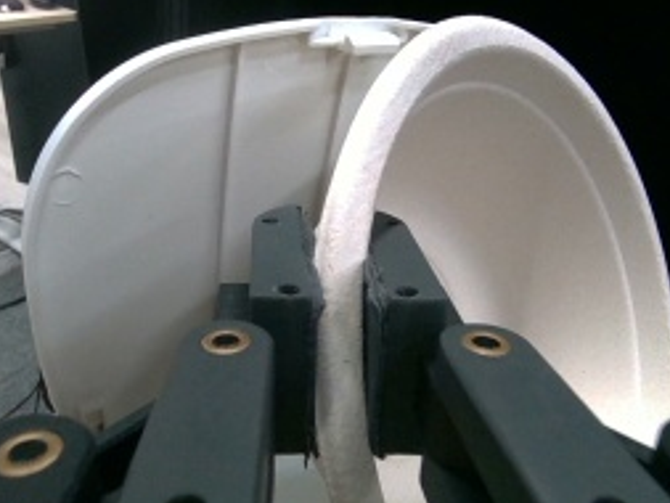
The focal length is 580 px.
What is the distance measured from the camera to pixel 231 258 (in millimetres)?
154

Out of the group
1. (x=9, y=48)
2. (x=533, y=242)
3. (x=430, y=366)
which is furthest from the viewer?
(x=9, y=48)

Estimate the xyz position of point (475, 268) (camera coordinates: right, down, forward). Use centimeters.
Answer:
(4.9, 0.6, 20.9)

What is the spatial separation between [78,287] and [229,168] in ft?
0.150

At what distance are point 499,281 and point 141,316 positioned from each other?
5.00 inches

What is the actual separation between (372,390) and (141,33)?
62.34 inches

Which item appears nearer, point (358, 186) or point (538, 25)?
point (358, 186)

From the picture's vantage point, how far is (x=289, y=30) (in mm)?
134

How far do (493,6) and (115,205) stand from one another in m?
0.946

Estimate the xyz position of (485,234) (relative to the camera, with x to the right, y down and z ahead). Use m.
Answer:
(0.052, -0.006, 0.206)

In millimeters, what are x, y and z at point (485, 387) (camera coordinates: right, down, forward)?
(18, 16, 70)

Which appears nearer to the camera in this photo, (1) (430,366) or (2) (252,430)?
(2) (252,430)

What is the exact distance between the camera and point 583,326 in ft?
0.665

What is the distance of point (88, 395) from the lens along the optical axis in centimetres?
13.9

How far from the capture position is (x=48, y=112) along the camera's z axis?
5.399ft

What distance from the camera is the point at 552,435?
6.2 cm

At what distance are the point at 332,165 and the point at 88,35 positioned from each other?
4.863 feet

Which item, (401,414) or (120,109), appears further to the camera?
(120,109)

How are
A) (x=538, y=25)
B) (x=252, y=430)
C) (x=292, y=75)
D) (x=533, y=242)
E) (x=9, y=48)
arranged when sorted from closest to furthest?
1. (x=252, y=430)
2. (x=292, y=75)
3. (x=533, y=242)
4. (x=538, y=25)
5. (x=9, y=48)

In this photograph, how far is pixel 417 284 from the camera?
89 millimetres

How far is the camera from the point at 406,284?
0.291 feet

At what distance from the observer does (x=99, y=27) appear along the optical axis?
55.33 inches

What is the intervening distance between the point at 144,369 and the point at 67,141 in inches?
2.47
